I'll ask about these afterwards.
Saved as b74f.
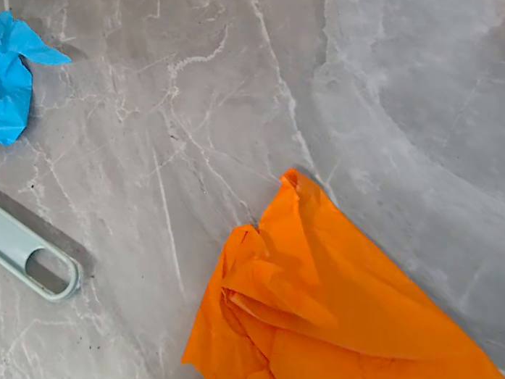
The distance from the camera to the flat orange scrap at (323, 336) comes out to 19.9cm.
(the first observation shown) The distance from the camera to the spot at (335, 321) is 18.2cm.
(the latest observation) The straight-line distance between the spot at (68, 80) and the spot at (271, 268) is 13.7cm.
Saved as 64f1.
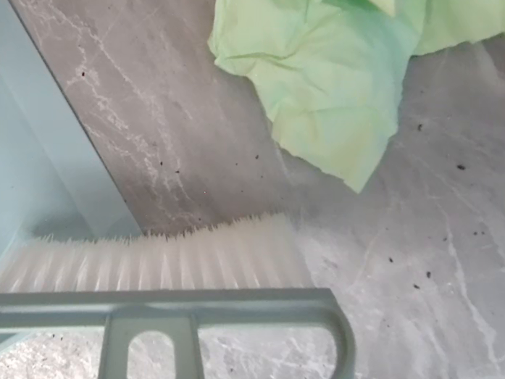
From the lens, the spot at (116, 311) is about 12.0cm away.
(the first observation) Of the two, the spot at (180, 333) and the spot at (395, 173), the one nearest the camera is the spot at (180, 333).
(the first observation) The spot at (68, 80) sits 23.8cm from the camera.
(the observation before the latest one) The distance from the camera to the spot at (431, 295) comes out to 22.9cm.
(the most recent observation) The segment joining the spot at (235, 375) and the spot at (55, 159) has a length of 10.2cm.
